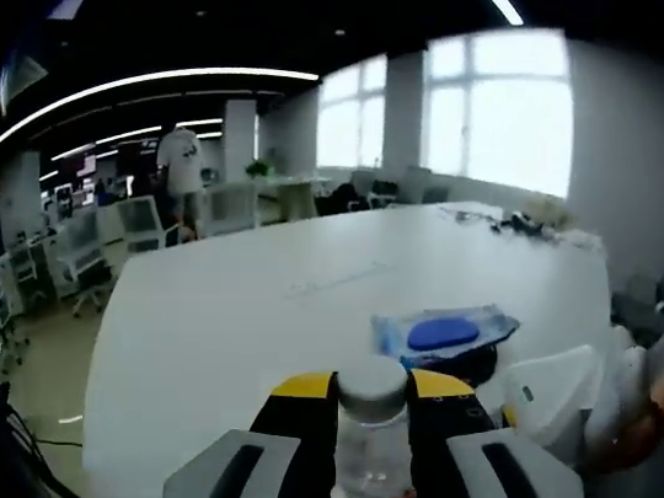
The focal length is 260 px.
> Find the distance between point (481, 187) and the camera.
About 226.7 centimeters
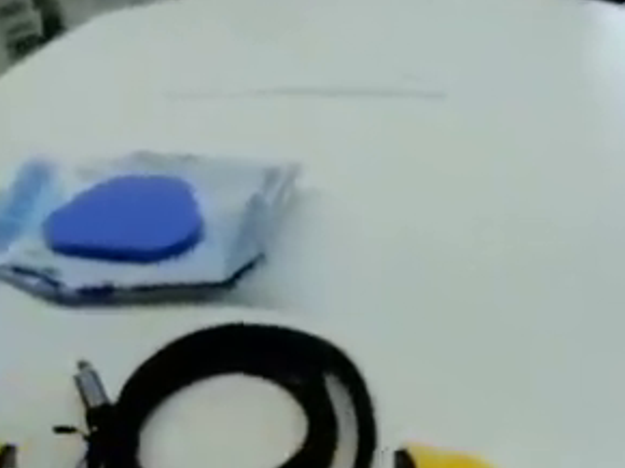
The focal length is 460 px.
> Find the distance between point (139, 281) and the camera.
About 22.5 centimeters
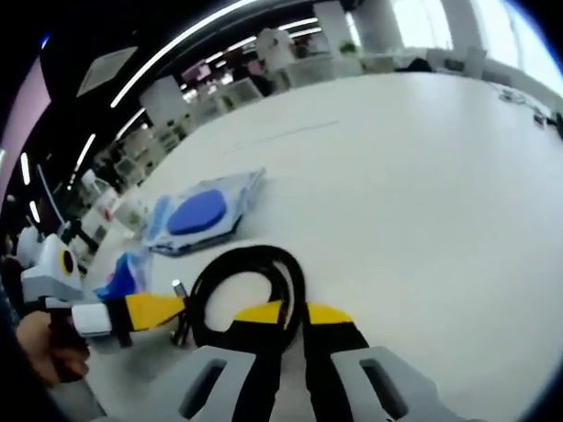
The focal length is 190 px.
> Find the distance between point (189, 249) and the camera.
About 22.1 centimeters
